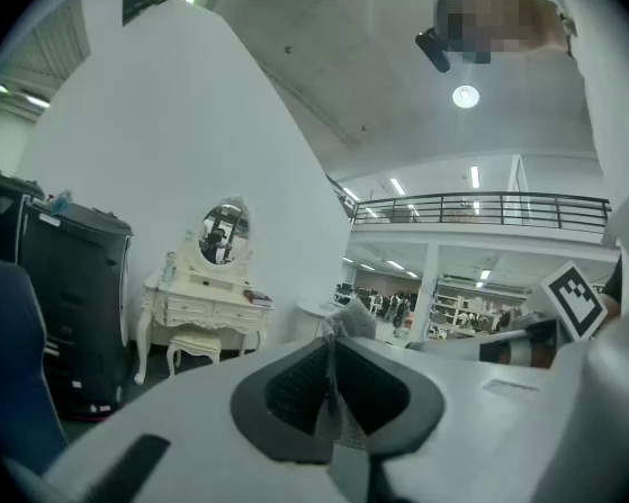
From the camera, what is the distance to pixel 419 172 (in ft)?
13.658

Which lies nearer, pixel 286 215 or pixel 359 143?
pixel 286 215

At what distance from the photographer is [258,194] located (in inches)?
65.06

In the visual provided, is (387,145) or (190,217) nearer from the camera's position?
(190,217)

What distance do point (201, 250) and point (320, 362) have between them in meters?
1.628

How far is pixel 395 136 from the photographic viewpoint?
402.6cm

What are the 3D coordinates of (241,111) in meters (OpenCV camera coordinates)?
(-0.762, -1.427, 1.399)

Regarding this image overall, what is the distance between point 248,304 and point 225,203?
924 millimetres

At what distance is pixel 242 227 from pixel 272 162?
0.784m

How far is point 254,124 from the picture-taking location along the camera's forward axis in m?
1.521

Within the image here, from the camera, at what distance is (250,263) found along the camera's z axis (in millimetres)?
1664

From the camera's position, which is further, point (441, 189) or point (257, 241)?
point (441, 189)

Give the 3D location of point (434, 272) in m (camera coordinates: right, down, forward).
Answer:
(2.593, 0.453, 3.155)

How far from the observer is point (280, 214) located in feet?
6.084

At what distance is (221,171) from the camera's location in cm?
138.0

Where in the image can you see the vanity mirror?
(225, 232)

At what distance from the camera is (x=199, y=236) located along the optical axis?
135.0cm

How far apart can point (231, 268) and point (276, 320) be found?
82.3 centimetres
